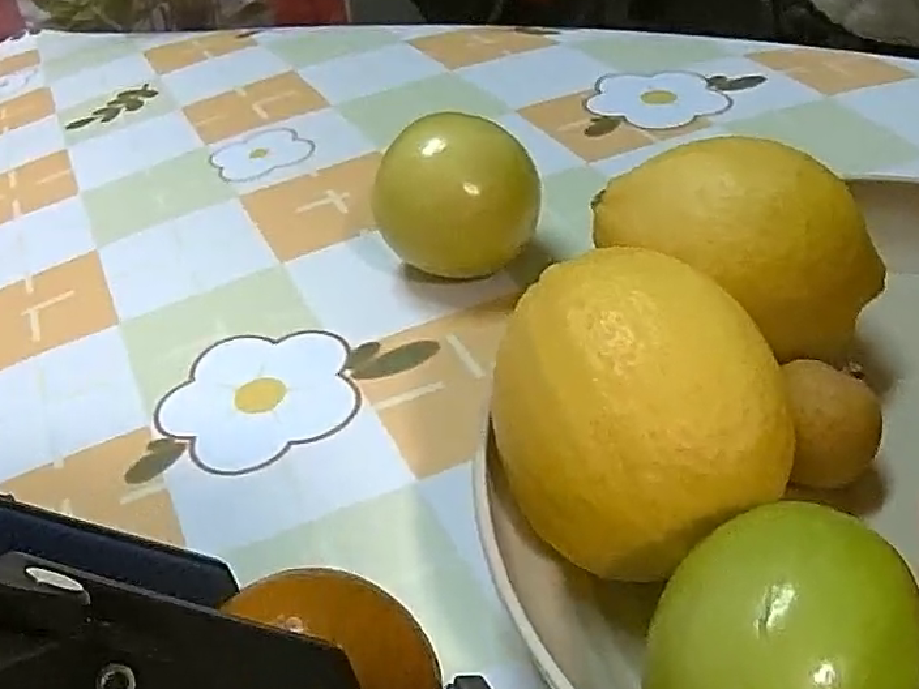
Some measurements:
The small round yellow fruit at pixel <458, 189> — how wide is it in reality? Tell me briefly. Roughly 0.045 m.
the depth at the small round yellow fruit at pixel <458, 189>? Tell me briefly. Around 0.245 m.
